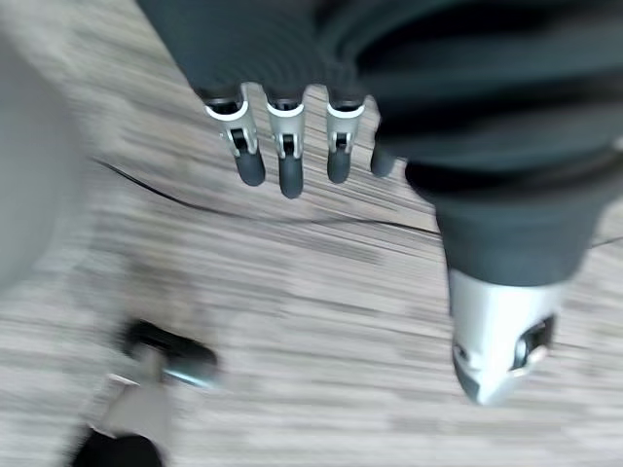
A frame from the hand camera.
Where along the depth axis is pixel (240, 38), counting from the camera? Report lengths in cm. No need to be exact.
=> 6 centimetres
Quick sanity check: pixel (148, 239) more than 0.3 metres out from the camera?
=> yes
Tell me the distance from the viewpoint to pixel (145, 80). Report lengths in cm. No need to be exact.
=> 53 centimetres
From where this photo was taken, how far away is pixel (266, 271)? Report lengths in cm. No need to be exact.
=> 63 centimetres
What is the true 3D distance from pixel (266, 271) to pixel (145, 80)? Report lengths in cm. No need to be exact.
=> 42 centimetres
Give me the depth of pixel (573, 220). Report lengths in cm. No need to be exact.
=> 13 centimetres
